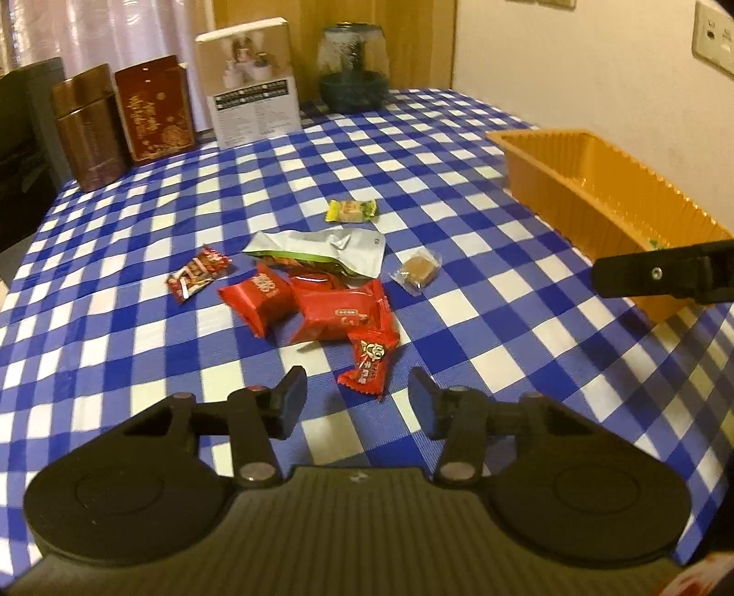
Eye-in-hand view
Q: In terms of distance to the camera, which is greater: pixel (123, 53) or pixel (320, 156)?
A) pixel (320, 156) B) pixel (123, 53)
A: B
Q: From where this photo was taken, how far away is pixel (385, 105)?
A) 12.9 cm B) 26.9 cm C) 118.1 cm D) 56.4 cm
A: D
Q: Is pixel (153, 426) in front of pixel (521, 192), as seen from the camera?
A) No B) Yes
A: B
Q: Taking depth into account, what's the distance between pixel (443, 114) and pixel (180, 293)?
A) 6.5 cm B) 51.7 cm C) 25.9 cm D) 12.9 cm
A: B
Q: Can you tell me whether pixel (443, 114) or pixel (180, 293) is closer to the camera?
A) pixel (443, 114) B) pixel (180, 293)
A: B
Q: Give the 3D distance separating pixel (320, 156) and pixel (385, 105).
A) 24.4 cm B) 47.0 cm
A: A
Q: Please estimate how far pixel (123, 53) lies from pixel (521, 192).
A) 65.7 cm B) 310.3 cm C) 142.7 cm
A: C
